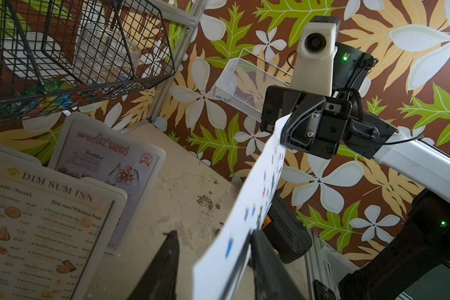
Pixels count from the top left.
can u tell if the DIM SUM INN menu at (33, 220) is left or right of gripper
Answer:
left
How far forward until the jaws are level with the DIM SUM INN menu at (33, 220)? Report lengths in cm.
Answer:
10.9 cm from the fingertips.
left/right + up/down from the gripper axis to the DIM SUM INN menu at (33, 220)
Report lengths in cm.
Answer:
Go 22.4 cm to the left and 11.9 cm down.
